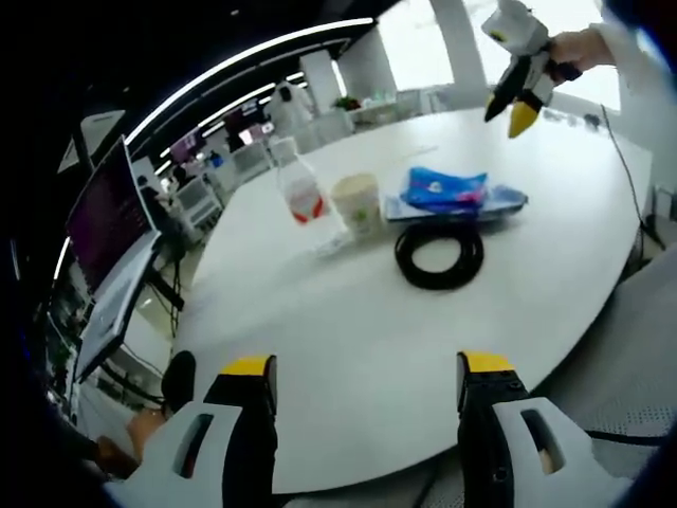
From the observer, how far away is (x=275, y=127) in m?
2.272

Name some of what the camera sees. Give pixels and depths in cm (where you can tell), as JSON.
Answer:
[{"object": "red label", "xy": [302, 198], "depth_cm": 27.1}, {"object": "cream paper cup", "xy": [357, 204], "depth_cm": 29.4}, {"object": "black coiled cable", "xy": [438, 253]}]

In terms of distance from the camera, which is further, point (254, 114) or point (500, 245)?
point (254, 114)

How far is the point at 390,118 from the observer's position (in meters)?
2.871

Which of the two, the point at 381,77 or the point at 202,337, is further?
the point at 381,77

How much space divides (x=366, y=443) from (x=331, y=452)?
0.032 m

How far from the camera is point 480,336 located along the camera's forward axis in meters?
0.181

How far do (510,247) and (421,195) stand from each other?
156 mm

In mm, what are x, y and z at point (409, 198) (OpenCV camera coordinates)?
(75, -96, 332)

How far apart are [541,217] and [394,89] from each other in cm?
481.1

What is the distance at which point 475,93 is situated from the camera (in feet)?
6.725

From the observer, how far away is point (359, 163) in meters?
0.638

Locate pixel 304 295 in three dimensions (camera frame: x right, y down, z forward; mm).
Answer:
(-75, 47, 289)

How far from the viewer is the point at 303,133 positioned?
1267 millimetres

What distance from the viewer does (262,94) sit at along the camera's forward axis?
390.5cm

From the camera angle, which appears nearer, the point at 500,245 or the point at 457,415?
the point at 457,415

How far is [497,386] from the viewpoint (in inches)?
2.56

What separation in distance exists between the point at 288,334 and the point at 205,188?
2954 millimetres
